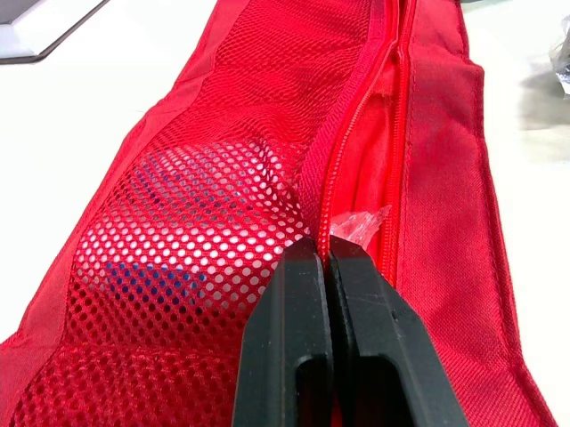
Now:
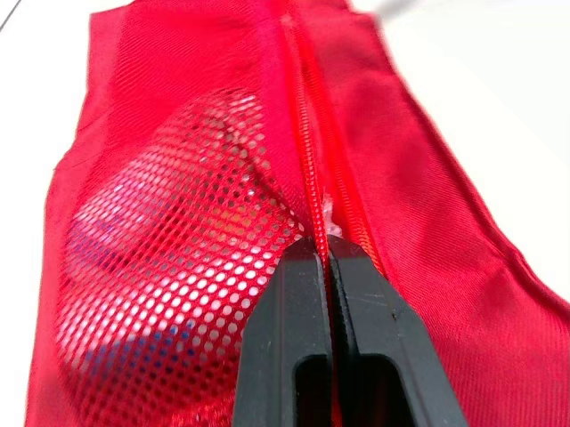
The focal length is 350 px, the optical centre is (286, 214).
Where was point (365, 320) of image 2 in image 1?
on the gripper
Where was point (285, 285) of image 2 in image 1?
on the gripper
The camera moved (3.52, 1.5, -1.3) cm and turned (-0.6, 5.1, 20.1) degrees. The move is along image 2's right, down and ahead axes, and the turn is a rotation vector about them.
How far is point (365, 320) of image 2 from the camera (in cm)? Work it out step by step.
Same point in image 1: it moves with the camera, so can't triangulate
Estimated depth ~ 6.2 cm
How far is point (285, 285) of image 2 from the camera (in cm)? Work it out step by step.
Same point in image 1: it moves with the camera, so can't triangulate
Estimated depth ~ 6.9 cm
